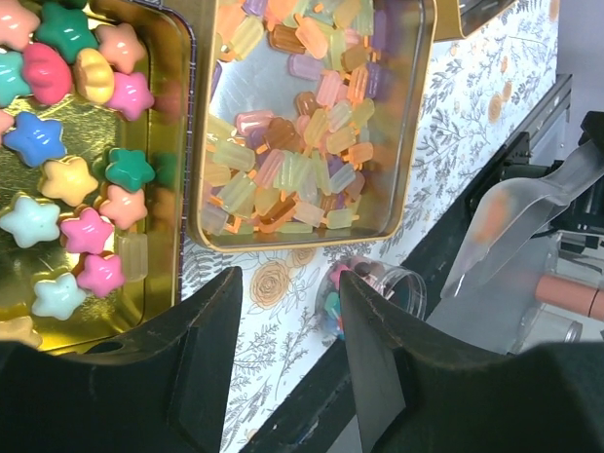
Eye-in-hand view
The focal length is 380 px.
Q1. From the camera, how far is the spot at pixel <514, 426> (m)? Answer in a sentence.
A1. From where the picture was taken, the spot at pixel <514, 426> is about 0.039 m away.

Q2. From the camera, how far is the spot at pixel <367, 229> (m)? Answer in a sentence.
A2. From where the picture was taken, the spot at pixel <367, 229> is about 0.320 m away.

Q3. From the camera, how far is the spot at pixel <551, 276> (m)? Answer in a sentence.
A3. From where the picture was taken, the spot at pixel <551, 276> is about 0.877 m away.

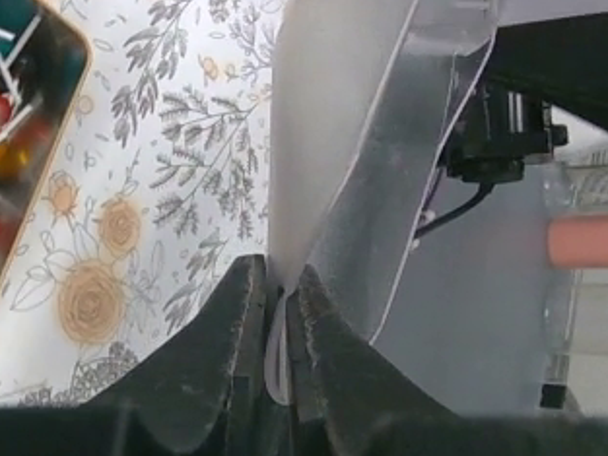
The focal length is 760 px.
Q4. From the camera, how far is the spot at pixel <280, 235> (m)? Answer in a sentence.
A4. From where the picture was taken, the spot at pixel <280, 235> is about 0.143 m away.

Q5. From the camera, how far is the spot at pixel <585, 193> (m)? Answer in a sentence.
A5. From where the picture was taken, the spot at pixel <585, 193> is about 0.983 m away.

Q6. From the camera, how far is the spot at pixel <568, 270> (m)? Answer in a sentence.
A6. From where the picture was taken, the spot at pixel <568, 270> is about 0.997 m away.

